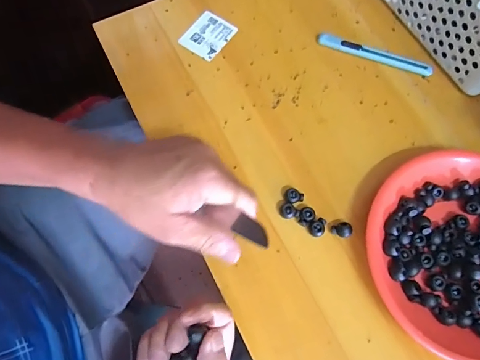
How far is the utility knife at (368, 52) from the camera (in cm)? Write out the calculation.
Edge pixels: (317, 37), (432, 73)
Real size across the view ≈ 14.2 cm
Apparent size = √((432 - 317)² + (73 - 37)²) = 121 px
Focal length ≈ 370 px
Depth = focal length × real size / apparent size = 370 × 14.2 / 121 = 43.4 cm
